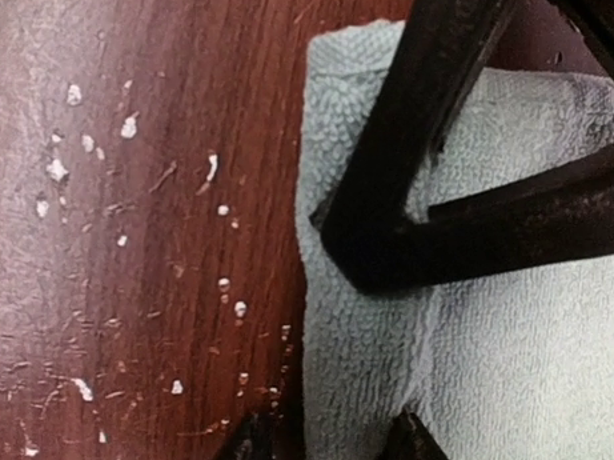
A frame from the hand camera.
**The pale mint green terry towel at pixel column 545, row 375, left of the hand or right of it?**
right

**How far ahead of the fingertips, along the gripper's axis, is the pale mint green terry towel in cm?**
1.3 centimetres

